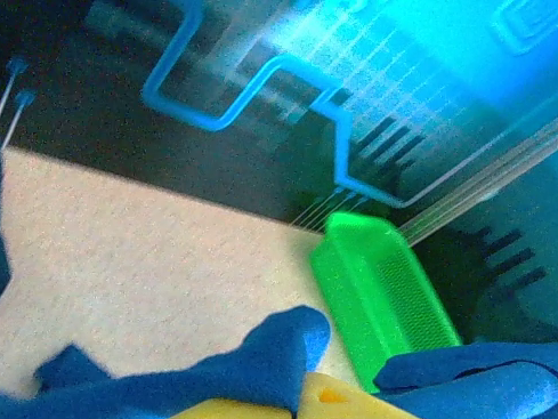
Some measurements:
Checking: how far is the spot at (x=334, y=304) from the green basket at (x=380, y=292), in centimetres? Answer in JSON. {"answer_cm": 19.6}
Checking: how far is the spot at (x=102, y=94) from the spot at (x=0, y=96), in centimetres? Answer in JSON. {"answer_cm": 11.0}
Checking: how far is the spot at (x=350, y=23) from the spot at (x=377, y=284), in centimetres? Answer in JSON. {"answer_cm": 57.6}
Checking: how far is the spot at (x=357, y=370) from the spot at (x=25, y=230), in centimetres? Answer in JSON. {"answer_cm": 55.0}
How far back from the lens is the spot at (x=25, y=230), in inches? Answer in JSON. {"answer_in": 20.6}
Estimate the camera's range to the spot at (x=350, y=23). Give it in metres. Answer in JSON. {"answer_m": 0.560}
